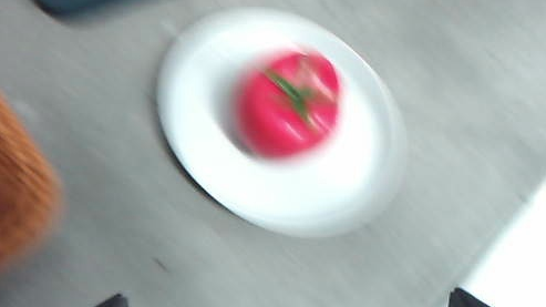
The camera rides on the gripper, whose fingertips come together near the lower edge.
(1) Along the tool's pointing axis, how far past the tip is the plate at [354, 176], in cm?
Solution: about 26.7 cm
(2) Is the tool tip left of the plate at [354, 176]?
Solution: yep
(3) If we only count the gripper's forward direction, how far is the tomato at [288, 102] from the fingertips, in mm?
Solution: about 246 mm
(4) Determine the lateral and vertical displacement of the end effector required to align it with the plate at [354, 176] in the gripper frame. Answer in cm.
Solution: right by 4.9 cm, down by 6.1 cm
